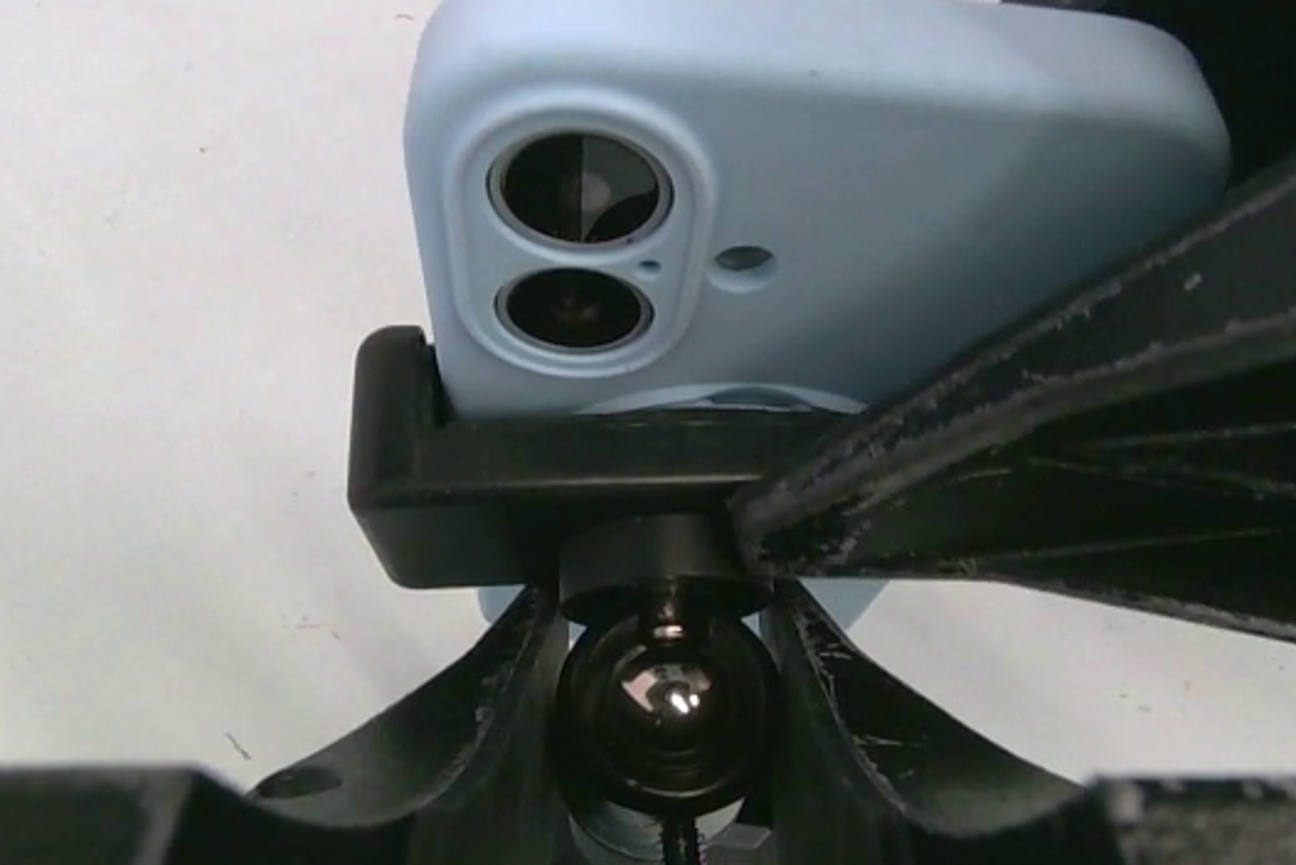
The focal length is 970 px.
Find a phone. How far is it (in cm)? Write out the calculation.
Pixel: (703, 186)
Opposite edges: (413, 190), (1226, 174)
Size in pixels = √((1226 − 413)² + (190 − 174)²) = 813 px
Actual size ≈ 7.7 cm
Distance from the camera = focal length × actual size ÷ size in pixels = 970 × 7.7 ÷ 813 = 9.2 cm
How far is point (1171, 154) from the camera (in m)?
0.089
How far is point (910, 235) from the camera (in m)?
0.096
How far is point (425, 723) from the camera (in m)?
0.086
